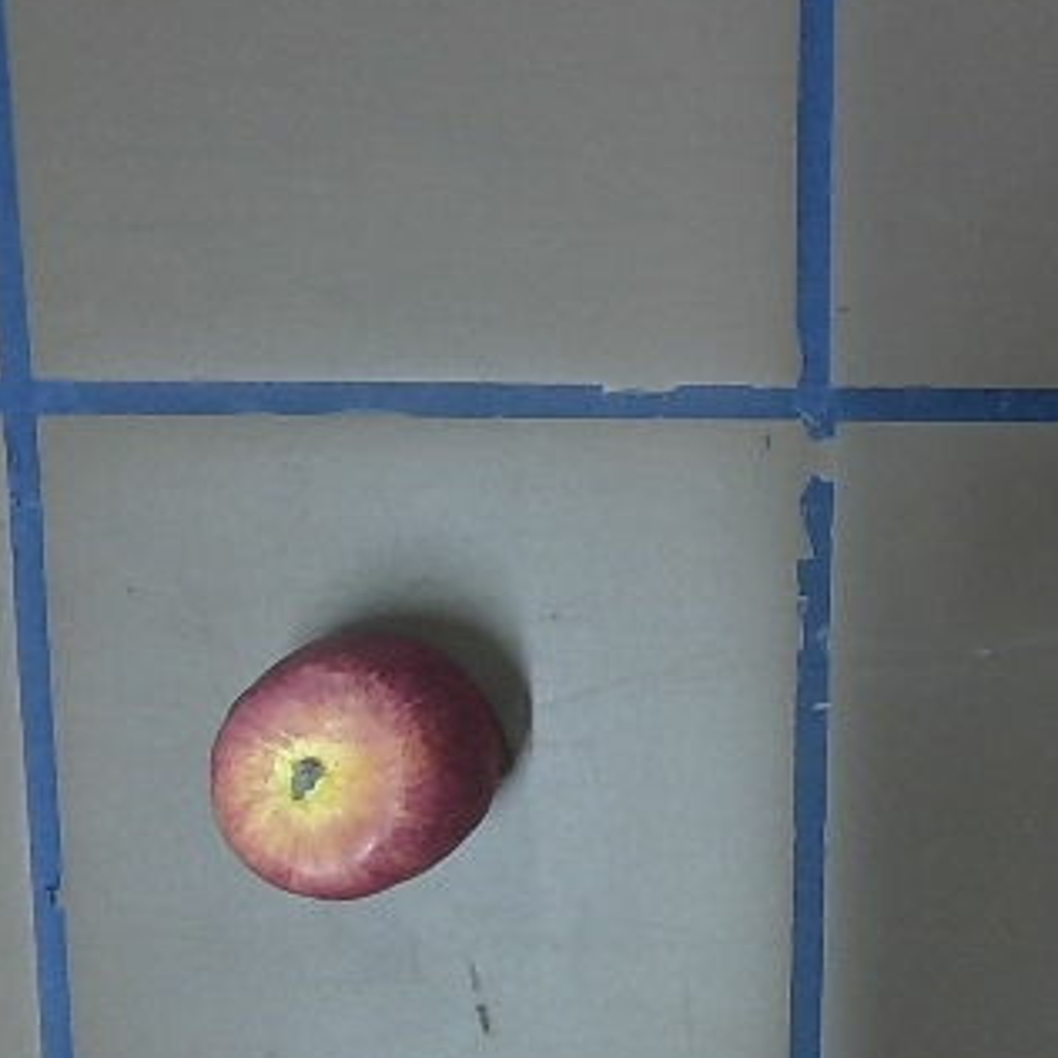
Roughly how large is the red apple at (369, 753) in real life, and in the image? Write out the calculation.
Physical size: about 8.1 cm
Edge pixels: (242, 863), (463, 673)
Size in pixels = sqrt((463 - 242)^2 + (863 - 673)^2) = 291 px
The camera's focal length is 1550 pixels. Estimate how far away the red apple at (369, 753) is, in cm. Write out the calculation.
Depth = focal length * physical size / size in pixels = 1550 * 8.1 / 291 = 43.1 cm
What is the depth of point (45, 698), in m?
0.483
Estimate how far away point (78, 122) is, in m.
0.453
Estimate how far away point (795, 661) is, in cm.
47.3
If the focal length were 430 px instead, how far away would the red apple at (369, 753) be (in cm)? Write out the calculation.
Depth = focal length * physical size / size in pixels = 430 * 8.1 / 291 = 12.0 cm
